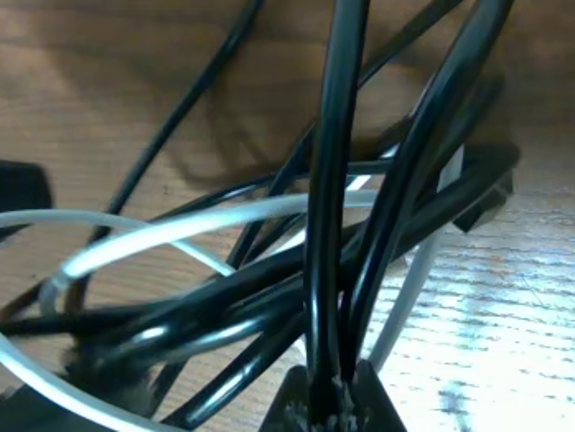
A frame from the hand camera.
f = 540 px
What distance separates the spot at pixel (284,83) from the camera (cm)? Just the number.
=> 16.7
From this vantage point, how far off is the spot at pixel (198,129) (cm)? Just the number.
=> 18.7
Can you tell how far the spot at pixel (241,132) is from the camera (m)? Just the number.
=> 0.178
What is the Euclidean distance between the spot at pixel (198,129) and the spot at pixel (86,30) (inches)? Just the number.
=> 2.5
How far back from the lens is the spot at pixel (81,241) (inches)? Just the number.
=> 8.9
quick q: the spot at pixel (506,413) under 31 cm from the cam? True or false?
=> true
